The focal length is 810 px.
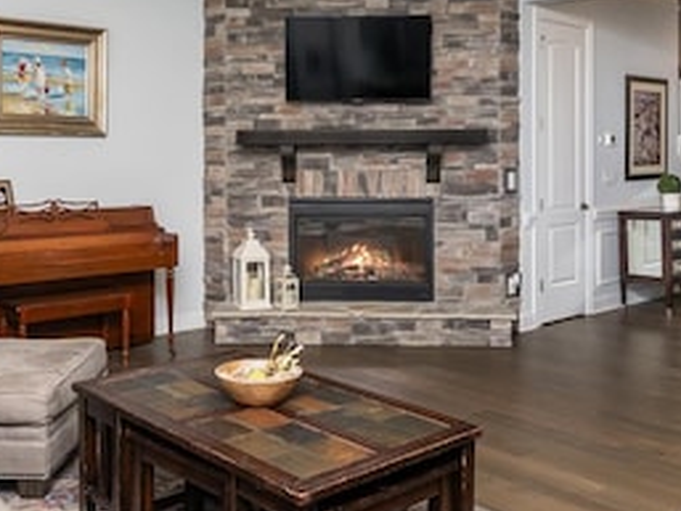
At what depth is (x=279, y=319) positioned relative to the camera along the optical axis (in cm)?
551

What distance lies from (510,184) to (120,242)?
2683 millimetres

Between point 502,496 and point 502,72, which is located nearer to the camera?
point 502,496

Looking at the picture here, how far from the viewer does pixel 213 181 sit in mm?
5701

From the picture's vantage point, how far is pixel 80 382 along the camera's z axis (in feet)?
10.0

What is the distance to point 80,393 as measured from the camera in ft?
9.43

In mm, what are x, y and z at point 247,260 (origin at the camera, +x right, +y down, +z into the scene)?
(-636, 17, 5520)

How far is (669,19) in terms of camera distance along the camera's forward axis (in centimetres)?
713

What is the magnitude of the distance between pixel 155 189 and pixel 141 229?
43 centimetres

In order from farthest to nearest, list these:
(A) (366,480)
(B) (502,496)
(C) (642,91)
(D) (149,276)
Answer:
1. (C) (642,91)
2. (D) (149,276)
3. (B) (502,496)
4. (A) (366,480)

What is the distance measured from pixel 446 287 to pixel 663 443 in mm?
2172

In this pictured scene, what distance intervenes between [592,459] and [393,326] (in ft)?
7.03

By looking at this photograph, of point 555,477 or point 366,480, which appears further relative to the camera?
point 555,477

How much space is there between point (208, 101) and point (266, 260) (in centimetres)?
122

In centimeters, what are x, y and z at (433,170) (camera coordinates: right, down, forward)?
(64, -61, 561)

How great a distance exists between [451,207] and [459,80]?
89 cm

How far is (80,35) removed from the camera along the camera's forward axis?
5.02 metres

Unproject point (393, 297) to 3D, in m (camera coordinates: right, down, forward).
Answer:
(0.36, 0.27, 5.75)

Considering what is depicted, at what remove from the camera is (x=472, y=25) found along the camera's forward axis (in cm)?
549

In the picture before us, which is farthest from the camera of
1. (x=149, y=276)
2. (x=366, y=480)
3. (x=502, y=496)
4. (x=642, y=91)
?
(x=642, y=91)

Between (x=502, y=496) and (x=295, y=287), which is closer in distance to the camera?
(x=502, y=496)

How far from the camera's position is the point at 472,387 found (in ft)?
15.0

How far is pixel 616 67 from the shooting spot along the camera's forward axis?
6637 millimetres
